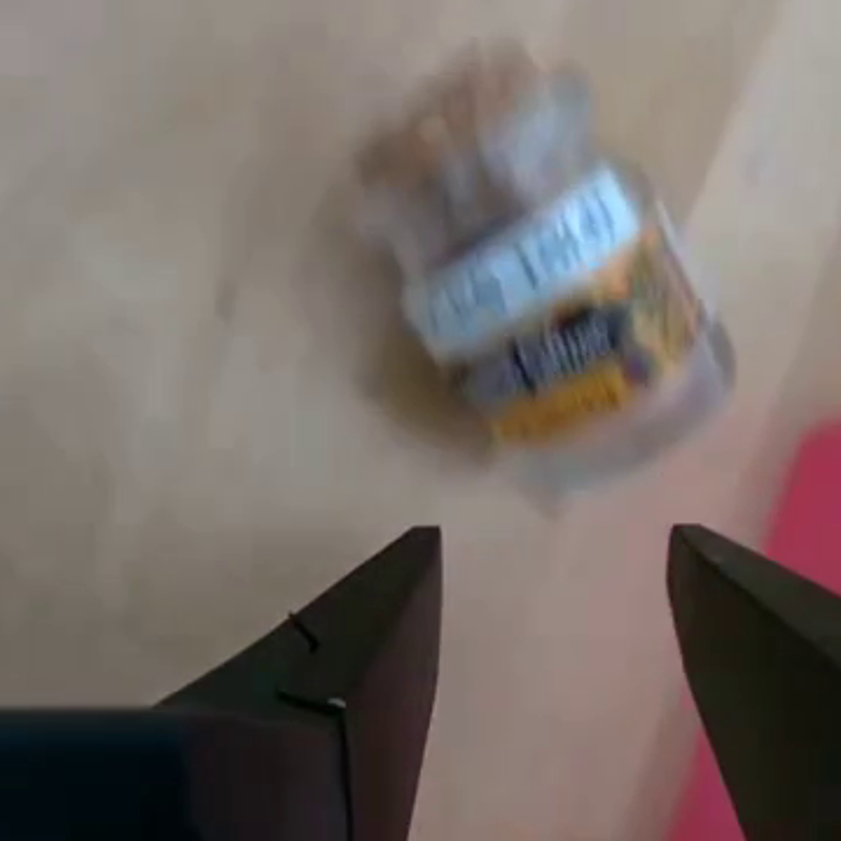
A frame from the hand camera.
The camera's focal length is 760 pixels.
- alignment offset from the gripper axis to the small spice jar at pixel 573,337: Right by 0 cm; up by 3 cm.
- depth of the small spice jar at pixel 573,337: 10 cm.
